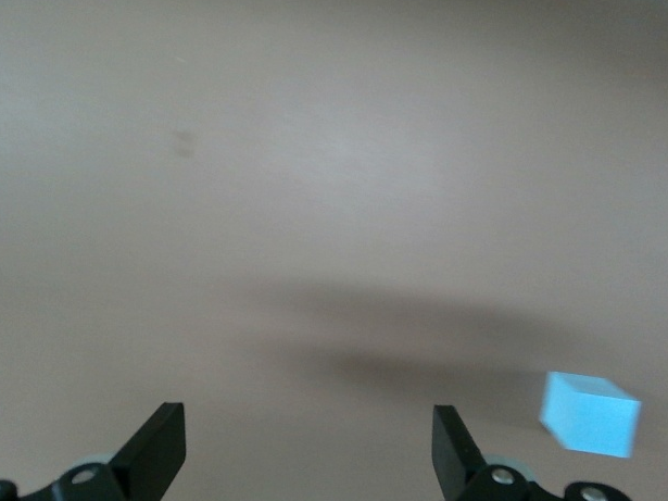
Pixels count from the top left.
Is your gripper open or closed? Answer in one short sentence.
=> My gripper is open.
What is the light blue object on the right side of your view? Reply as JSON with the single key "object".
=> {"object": "block"}
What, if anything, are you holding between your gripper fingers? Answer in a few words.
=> Nothing
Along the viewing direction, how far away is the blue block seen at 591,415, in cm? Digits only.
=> 41.5
